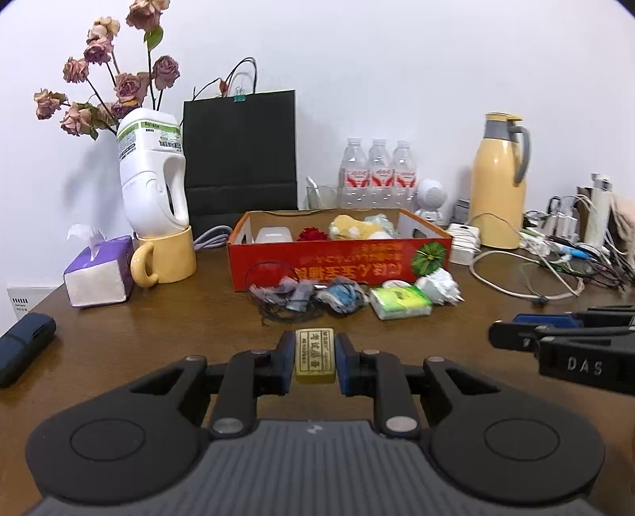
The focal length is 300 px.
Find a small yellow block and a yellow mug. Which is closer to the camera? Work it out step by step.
Small yellow block: pixel (314, 343), depth ≈ 13.3 cm
Yellow mug: pixel (168, 258), depth ≈ 42.1 cm
Depths: 13.3 < 42.1
Answer: small yellow block
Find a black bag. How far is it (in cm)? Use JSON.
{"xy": [239, 147], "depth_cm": 57.0}
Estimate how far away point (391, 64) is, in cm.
61.1
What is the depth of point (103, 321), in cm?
31.8
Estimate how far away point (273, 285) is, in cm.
40.5
